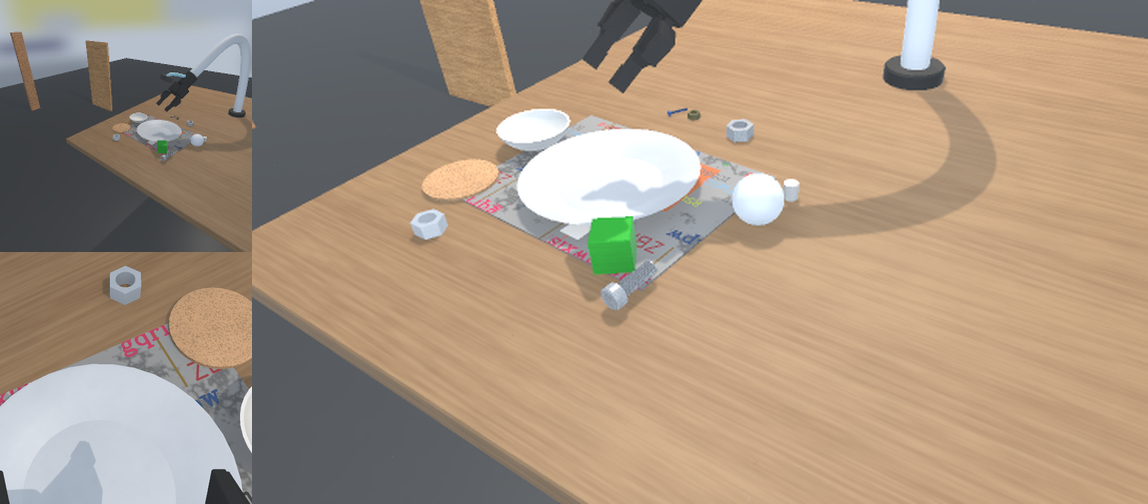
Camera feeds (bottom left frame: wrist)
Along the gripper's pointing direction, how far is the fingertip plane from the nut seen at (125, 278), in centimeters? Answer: 26.1 centimeters
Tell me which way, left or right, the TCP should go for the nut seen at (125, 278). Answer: Right
